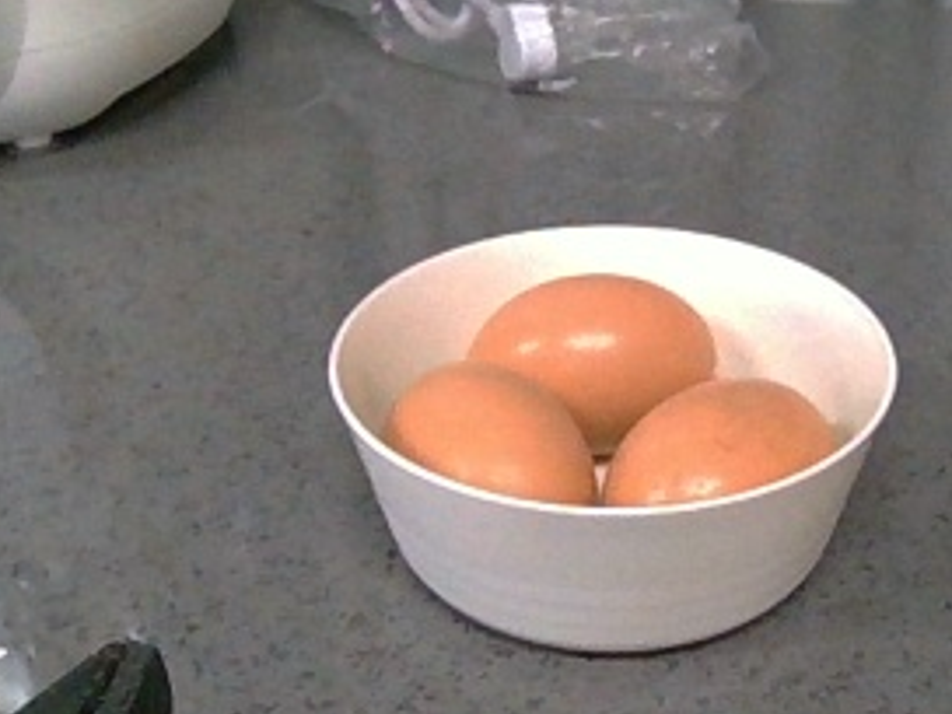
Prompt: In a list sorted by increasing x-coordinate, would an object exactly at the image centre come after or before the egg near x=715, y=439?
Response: Before.

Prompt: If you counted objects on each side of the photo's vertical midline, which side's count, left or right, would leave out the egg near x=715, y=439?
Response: Left.

